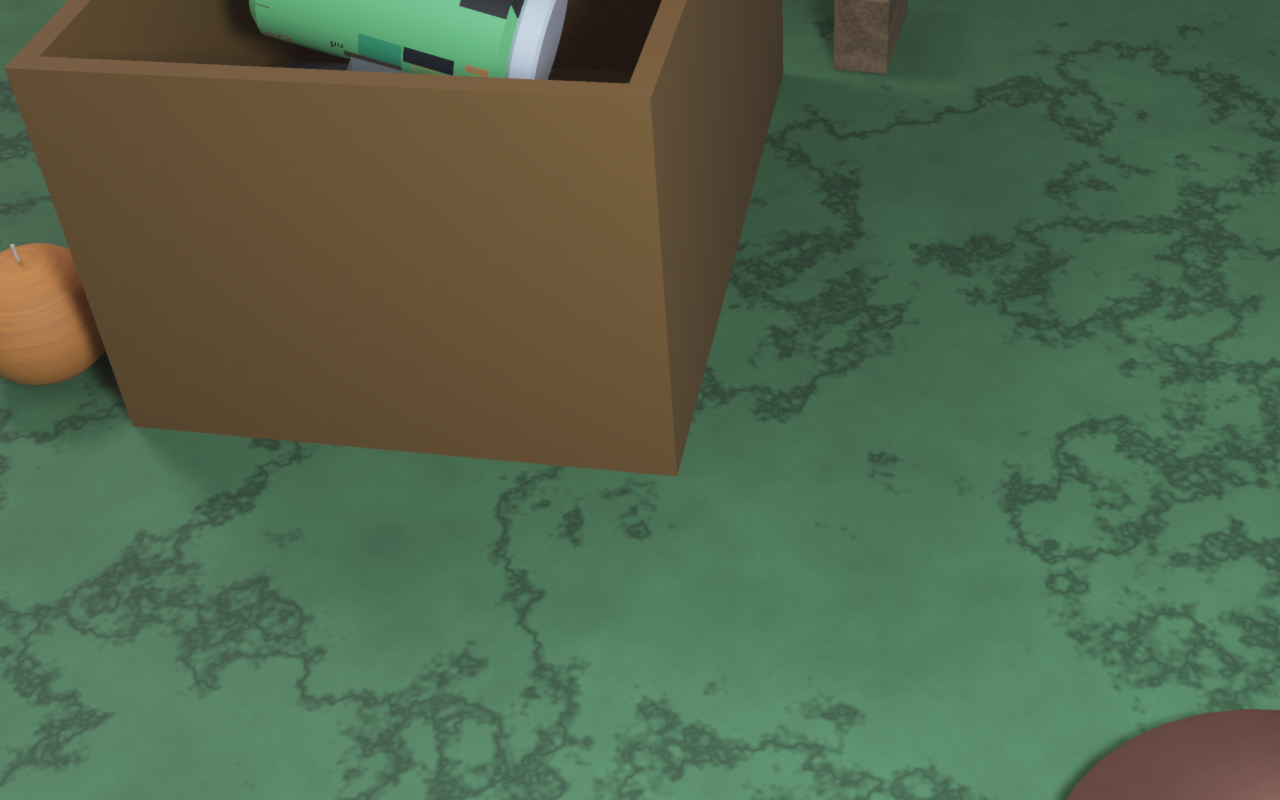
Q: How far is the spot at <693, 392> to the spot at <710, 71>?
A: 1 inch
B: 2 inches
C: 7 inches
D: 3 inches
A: C: 7 inches
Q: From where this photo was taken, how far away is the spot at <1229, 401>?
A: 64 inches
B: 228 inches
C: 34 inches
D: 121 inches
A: C: 34 inches
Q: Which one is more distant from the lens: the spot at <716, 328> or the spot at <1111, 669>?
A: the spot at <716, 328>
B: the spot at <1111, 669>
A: A: the spot at <716, 328>
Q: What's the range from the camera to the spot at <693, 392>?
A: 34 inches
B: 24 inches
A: A: 34 inches
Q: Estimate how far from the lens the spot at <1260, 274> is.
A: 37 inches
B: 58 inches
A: A: 37 inches
